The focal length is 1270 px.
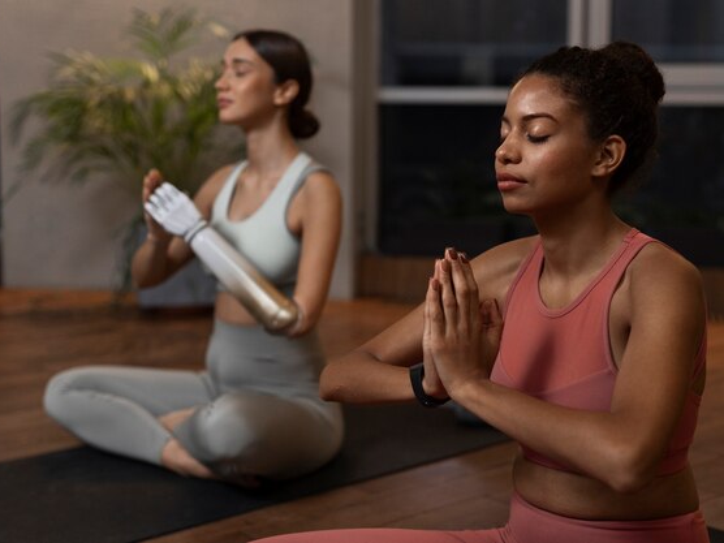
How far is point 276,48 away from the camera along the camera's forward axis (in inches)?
114

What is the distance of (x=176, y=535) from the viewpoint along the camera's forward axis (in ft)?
7.90

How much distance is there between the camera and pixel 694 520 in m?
1.46

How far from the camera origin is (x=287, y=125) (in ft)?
9.64

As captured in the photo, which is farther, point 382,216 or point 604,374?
point 382,216

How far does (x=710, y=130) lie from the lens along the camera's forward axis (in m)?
5.33

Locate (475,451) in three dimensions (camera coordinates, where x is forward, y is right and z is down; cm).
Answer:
(306, 28, 43)

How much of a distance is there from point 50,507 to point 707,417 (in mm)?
1777

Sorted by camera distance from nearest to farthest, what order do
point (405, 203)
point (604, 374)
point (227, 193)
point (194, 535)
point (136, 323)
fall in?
point (604, 374) < point (194, 535) < point (227, 193) < point (136, 323) < point (405, 203)

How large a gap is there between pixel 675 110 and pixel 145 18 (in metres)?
2.28

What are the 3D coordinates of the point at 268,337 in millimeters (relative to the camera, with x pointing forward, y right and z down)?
(2795, -205, 146)

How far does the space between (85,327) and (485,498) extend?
2.53m

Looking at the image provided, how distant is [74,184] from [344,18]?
140 cm

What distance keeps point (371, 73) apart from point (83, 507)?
3.40 metres

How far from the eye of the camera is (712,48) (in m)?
5.27

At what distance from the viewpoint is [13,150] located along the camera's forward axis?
222 inches

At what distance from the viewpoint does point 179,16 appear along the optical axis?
545cm

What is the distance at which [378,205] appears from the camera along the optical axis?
19.0ft

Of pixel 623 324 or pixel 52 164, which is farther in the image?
pixel 52 164

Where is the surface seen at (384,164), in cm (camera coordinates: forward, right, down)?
(578, 10, -49)

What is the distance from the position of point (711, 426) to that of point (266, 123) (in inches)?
55.7

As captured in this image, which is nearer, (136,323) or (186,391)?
(186,391)

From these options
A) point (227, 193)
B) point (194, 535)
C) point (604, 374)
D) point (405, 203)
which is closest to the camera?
point (604, 374)
